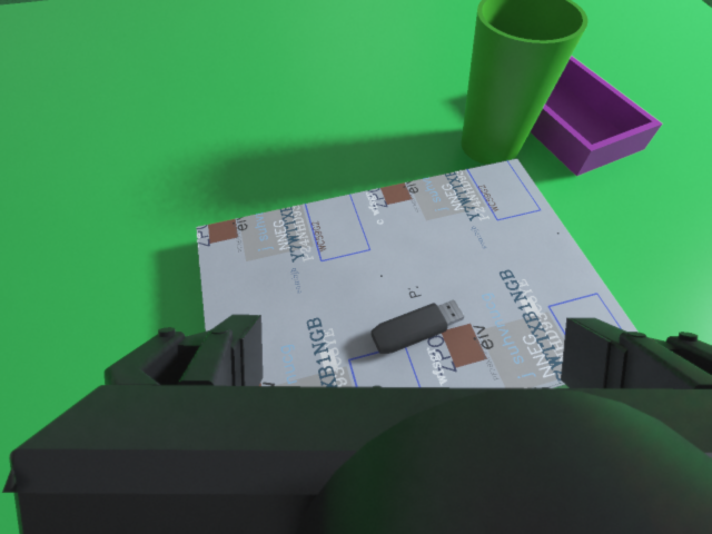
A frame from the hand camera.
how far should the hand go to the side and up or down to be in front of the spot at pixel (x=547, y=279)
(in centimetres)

Right by 9.8 cm, then up by 0.3 cm.

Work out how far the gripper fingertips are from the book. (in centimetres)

11.8 cm.

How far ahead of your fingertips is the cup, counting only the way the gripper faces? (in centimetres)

13.6 cm.

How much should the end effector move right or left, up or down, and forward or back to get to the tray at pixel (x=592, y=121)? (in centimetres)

Right by 18.2 cm, then up by 11.6 cm, then forward by 23.1 cm.

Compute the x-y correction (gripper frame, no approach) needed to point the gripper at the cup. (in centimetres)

Right by 8.0 cm, then up by 13.0 cm.

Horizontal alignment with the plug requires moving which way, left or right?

Right.

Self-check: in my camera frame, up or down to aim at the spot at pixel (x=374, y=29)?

Up.

